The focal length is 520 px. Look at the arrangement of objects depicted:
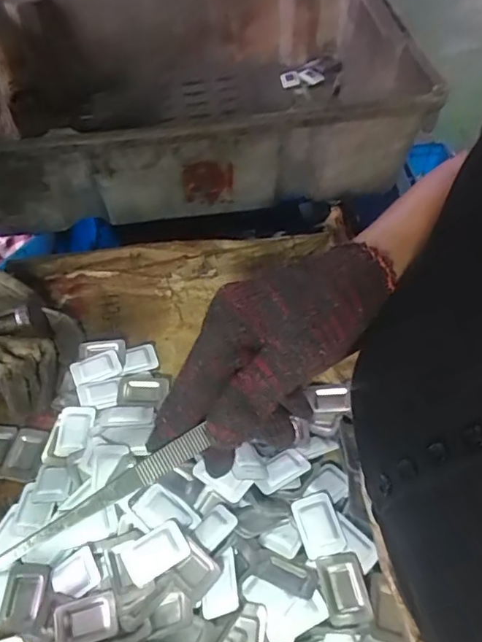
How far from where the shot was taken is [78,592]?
306 millimetres

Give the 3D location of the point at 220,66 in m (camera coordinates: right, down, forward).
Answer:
(-0.036, -0.412, 0.884)

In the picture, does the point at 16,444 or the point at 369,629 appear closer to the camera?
the point at 369,629

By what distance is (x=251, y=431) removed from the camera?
10.82 inches

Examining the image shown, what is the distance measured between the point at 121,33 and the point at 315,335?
78.1cm

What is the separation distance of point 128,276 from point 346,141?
30.8 cm

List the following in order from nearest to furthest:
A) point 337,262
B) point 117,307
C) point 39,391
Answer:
point 337,262 → point 39,391 → point 117,307

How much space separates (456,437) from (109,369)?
27.2 cm

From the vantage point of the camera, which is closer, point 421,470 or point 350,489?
point 421,470

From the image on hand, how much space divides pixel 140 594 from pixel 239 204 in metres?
0.501

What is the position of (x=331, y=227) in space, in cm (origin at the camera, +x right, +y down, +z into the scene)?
(8.4, -8.7, 51.0)

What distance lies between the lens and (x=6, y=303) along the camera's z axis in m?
0.434

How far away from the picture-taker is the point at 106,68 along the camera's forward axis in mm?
901

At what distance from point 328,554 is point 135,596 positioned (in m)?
0.124

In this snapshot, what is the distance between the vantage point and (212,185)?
0.652 meters

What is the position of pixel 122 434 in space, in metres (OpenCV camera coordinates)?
(-0.088, 0.084, 0.371)

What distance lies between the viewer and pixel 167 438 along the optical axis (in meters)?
0.276

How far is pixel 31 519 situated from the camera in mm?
334

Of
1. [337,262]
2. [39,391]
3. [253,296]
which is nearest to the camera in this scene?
[253,296]

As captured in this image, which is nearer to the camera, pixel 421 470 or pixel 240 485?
pixel 421 470

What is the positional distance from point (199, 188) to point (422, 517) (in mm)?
498

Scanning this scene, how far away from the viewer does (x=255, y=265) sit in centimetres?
49.1

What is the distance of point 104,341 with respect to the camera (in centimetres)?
43.5
